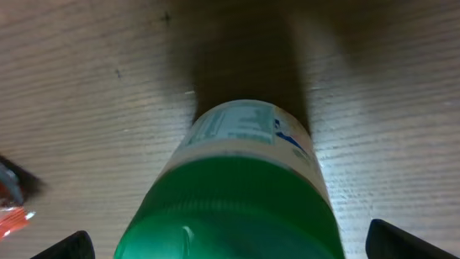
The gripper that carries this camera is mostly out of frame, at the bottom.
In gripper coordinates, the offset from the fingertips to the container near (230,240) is 0.2 cm to the right, 2.5 cm up and 2.2 cm back.
